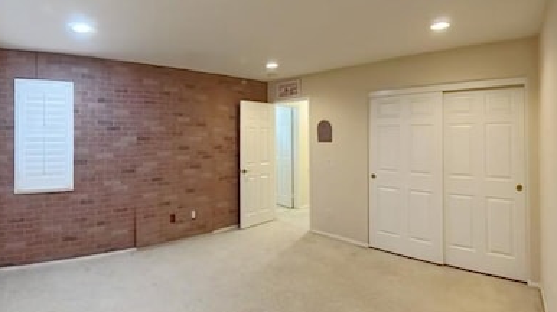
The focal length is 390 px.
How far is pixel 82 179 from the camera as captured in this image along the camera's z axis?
4.31 m

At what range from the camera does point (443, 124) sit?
4421mm

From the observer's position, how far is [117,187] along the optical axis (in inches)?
181

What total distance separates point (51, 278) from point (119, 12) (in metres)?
2.61

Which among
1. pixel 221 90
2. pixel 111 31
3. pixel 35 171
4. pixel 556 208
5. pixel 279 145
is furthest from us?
pixel 279 145

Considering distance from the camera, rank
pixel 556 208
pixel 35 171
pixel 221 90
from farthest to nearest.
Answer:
pixel 221 90 > pixel 35 171 > pixel 556 208

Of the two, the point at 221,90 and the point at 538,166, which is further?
the point at 221,90

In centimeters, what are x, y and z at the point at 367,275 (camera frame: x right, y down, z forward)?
(86, 119, 400)

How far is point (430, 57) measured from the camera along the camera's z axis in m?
4.45

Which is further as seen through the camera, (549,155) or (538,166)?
(538,166)

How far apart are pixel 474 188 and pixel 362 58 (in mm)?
1852

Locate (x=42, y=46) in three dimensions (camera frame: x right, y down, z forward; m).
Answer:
(-2.43, -1.12, 3.81)

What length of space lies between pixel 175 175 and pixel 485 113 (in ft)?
12.0

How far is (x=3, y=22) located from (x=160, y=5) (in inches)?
56.2

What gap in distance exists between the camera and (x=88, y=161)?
4.36m

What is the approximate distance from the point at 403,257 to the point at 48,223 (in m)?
4.01

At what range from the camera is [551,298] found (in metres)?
2.86

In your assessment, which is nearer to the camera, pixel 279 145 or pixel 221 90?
pixel 221 90

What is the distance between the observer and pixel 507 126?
4049mm

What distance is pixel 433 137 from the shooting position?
14.7 feet

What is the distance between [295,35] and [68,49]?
239 cm

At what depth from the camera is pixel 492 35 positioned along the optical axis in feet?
12.4

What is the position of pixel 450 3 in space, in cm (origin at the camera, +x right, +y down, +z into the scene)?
(120, -108, 295)
